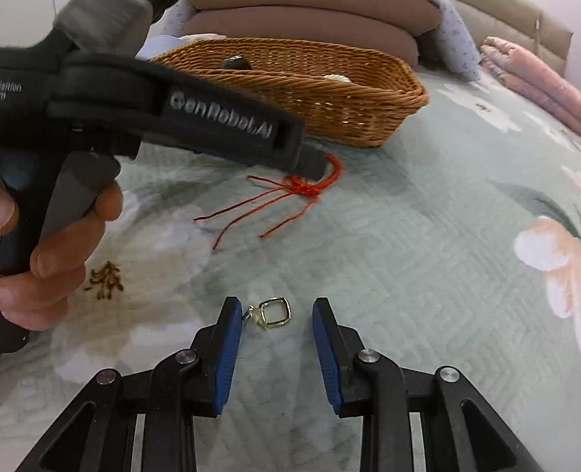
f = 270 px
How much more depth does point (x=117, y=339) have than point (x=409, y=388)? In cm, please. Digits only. 4.2
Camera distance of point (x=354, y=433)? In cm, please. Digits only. 9.1
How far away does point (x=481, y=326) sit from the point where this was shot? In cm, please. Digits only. 12.1
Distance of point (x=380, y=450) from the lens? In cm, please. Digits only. 4.4
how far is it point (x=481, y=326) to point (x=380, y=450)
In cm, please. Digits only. 11.8
